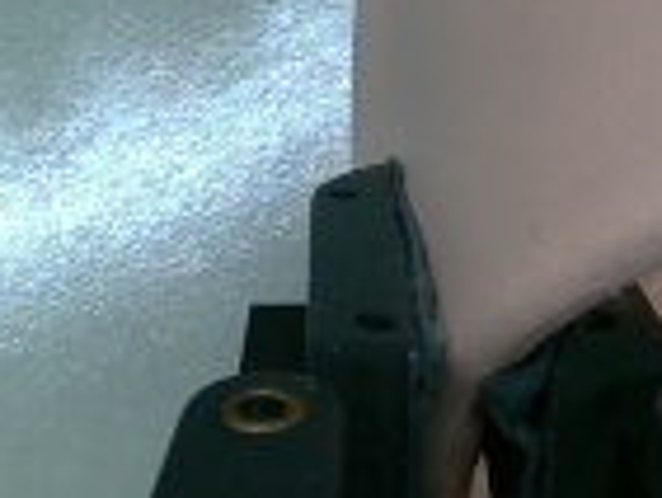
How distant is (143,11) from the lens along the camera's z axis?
0.635ft

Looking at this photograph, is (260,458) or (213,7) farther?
(213,7)

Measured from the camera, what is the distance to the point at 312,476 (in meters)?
0.067

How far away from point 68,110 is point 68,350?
45 millimetres

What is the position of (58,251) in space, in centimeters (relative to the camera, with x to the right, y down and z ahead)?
(-4.9, 0.0, 18.4)

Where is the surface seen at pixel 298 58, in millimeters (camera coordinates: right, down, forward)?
(-6, -36, 189)

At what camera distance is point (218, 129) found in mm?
187

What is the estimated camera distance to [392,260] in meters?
0.086

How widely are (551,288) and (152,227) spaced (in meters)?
0.118

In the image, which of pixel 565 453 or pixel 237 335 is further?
pixel 237 335

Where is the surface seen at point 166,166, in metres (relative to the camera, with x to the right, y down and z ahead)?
(-0.030, -0.015, 0.186)

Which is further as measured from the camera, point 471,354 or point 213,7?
point 213,7

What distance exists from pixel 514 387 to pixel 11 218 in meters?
0.128

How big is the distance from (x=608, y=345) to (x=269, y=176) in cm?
11.1

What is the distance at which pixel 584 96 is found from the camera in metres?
0.074

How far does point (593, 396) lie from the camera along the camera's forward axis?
76 mm

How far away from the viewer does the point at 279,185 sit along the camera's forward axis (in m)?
0.183

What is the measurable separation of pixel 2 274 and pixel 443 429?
12.1 centimetres

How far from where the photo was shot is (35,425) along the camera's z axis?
0.585 ft

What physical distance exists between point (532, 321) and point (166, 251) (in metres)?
0.113

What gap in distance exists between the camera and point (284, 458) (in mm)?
69
